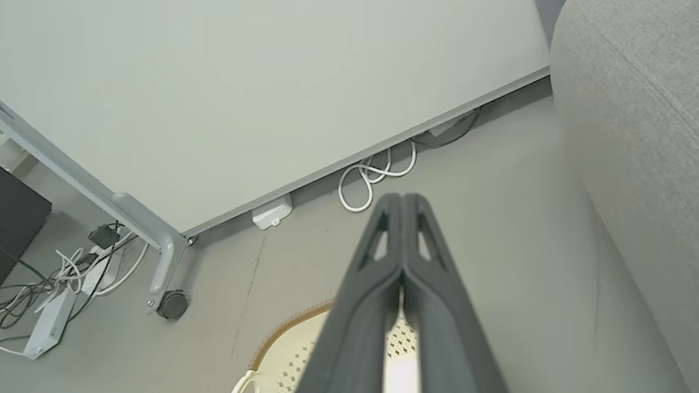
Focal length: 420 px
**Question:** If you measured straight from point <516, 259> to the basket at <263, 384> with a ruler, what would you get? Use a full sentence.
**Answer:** Going straight from point <516, 259> to the basket at <263, 384> covers 38.7 centimetres.

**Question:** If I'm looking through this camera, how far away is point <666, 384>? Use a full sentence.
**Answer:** The image puts point <666, 384> at a depth of 40.2 centimetres.

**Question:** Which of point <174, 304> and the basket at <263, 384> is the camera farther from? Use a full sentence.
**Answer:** Given point <174, 304> and the basket at <263, 384>, the farther one from the lens is point <174, 304>.

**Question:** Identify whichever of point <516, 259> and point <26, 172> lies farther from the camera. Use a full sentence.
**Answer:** Given point <516, 259> and point <26, 172>, the farther one from the lens is point <26, 172>.

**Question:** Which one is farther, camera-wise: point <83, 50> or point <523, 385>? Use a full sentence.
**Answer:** Given point <83, 50> and point <523, 385>, the farther one from the lens is point <83, 50>.

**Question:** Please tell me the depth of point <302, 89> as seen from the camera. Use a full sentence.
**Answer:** The image puts point <302, 89> at a depth of 78.9 centimetres.

